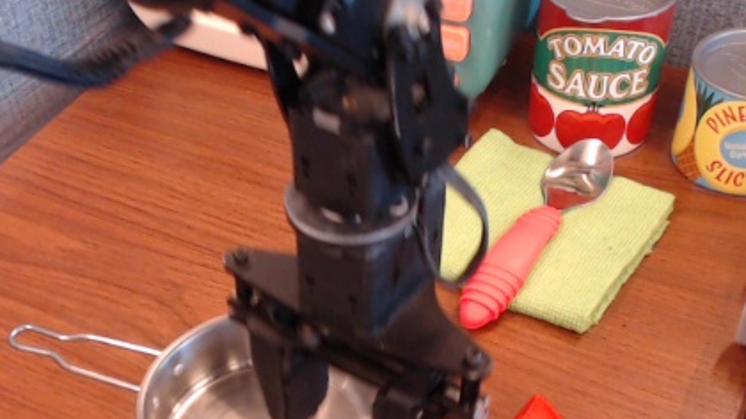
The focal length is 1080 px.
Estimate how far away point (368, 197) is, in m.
0.31
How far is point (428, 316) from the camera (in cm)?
35.5
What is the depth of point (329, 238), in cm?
31.5
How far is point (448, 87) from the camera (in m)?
0.30
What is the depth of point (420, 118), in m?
0.29
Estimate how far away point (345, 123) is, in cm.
29.5
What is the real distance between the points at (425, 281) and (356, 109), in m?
0.08
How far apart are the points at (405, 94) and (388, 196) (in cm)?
4.1
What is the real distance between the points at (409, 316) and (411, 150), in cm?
7.4
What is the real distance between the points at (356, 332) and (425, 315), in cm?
2.5
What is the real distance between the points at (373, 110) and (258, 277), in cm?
9.0
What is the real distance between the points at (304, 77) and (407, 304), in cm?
8.5
